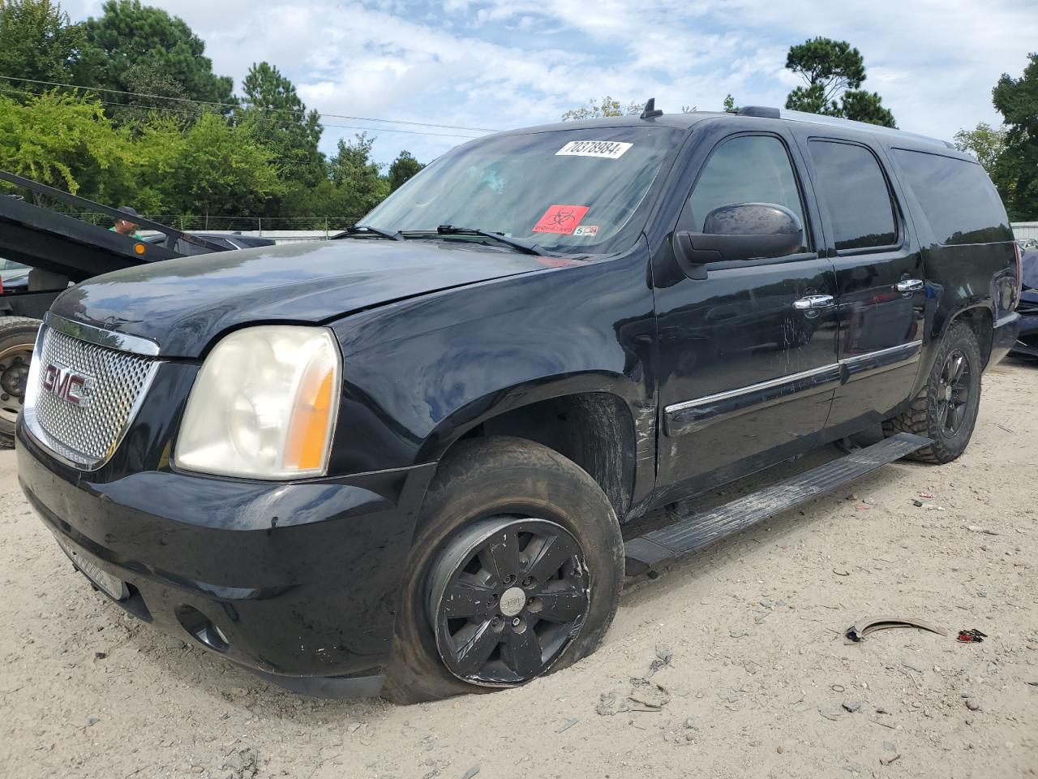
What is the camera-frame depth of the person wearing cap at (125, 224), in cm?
718.8
